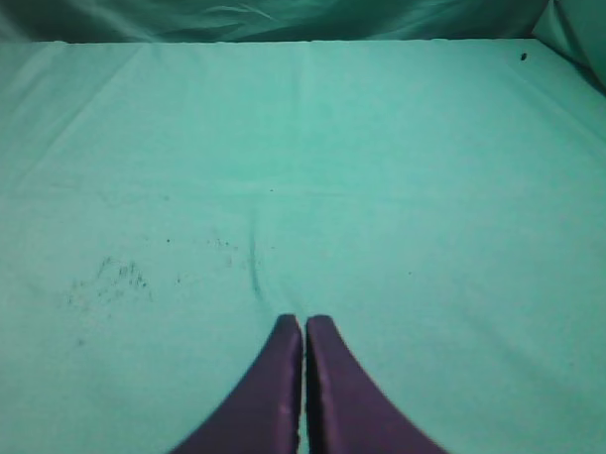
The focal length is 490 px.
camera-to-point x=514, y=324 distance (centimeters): 29.2
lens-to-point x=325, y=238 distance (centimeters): 35.6
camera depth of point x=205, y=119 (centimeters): 50.5
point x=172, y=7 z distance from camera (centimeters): 69.5
